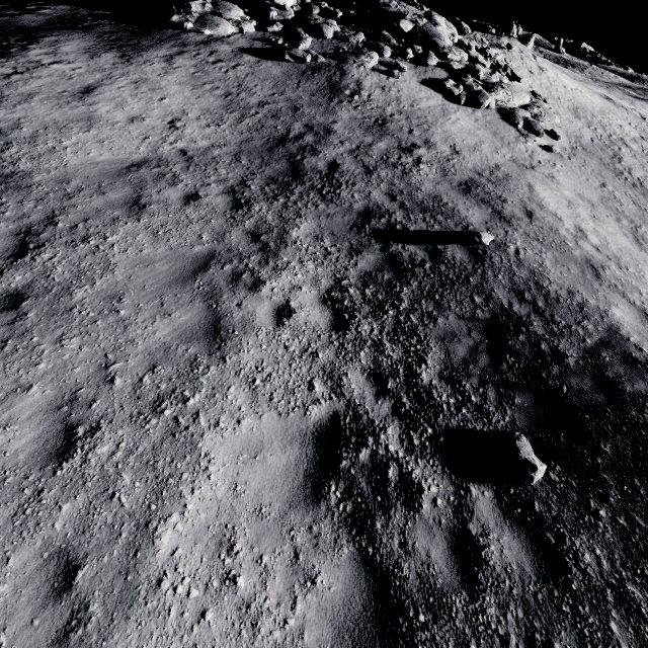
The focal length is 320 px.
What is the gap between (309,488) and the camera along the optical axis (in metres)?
3.86

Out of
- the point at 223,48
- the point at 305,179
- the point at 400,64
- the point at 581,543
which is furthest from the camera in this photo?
the point at 400,64

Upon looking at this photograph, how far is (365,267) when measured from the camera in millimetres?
6973

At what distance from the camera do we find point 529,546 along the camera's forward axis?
3.88m

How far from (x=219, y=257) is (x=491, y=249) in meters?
6.35

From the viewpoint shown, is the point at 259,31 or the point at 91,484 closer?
the point at 91,484

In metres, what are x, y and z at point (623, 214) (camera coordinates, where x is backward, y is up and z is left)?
(-11.47, 3.89, -10.59)

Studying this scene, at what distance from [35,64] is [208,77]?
5044 mm

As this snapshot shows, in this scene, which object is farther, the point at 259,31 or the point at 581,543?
the point at 259,31

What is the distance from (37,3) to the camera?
1432 cm

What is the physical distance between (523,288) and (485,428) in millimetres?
3760

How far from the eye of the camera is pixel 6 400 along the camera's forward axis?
400 cm

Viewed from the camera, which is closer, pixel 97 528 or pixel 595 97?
pixel 97 528

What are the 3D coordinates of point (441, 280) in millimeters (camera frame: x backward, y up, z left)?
(-7039, 935, -2563)

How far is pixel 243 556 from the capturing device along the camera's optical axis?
3.30 m

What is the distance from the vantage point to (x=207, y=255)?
6.35 metres

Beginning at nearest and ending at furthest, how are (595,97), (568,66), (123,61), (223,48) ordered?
1. (123,61)
2. (223,48)
3. (595,97)
4. (568,66)

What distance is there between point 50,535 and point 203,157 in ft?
28.6

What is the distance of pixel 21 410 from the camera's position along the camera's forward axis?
3938mm

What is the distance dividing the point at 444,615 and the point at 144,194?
8.90m

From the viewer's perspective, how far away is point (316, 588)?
10.7ft

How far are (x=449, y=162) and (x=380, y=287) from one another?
6892 mm

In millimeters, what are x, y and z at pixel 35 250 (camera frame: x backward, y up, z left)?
(-5809, 1316, 5164)
